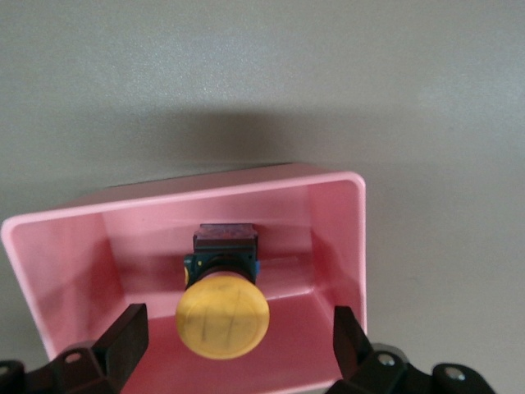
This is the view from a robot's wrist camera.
Which is at less depth: the matte yellow button or the pink bin?
Options: the pink bin | the matte yellow button
the matte yellow button
I need the width of the matte yellow button.
Options: 3.7 centimeters | 2.3 centimeters | 6.2 centimeters
3.7 centimeters
